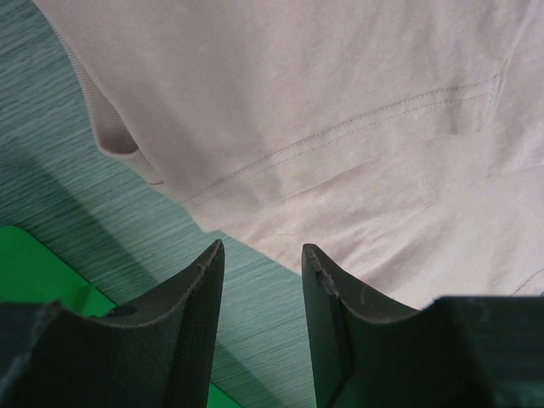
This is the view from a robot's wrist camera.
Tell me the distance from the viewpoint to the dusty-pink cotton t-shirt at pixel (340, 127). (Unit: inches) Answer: 6.5 in.
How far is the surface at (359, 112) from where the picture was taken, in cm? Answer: 16.1 cm.
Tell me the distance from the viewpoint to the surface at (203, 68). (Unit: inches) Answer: 5.4 in.
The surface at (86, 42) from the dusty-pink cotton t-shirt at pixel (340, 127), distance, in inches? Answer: 4.4 in.
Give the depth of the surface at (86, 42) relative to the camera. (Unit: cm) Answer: 12.3 cm.
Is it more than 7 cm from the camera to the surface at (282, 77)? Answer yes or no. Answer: Yes.
